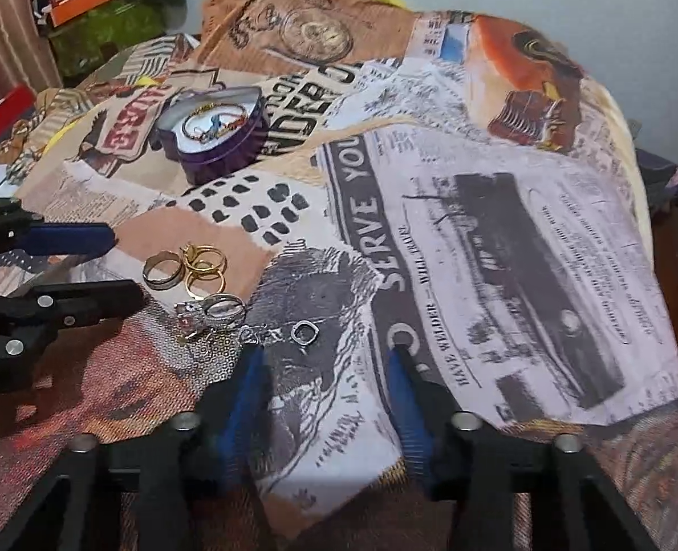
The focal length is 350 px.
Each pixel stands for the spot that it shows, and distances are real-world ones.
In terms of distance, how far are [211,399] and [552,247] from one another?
0.707ft

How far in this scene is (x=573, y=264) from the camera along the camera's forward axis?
0.192 metres

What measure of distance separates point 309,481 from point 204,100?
12.57 inches

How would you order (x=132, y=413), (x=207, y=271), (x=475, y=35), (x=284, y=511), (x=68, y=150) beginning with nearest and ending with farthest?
1. (x=284, y=511)
2. (x=132, y=413)
3. (x=207, y=271)
4. (x=68, y=150)
5. (x=475, y=35)

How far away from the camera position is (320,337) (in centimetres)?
14.2

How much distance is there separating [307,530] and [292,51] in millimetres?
598

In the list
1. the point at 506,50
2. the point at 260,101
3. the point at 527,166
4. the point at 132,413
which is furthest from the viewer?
the point at 506,50

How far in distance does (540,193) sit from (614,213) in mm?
81

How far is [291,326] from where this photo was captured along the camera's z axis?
14.4 centimetres

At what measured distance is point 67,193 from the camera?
0.248 m

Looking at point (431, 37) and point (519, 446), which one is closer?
point (519, 446)

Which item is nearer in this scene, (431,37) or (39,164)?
(39,164)

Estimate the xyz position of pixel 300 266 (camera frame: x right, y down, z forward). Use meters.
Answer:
(-0.018, -0.004, 0.165)

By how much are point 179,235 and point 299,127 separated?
0.168 metres

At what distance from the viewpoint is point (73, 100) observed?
0.686 metres

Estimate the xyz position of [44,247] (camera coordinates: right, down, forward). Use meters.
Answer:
(-0.154, -0.014, 0.136)

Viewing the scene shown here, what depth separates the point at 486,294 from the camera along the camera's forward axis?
17.7cm

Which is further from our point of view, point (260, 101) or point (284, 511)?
point (260, 101)

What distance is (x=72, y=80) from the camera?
3.899 ft

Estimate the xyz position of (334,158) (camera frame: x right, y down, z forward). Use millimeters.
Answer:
(-2, -73, 213)

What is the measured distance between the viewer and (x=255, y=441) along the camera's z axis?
10.7 cm

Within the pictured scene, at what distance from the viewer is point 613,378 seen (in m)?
0.140

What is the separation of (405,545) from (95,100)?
3.736ft
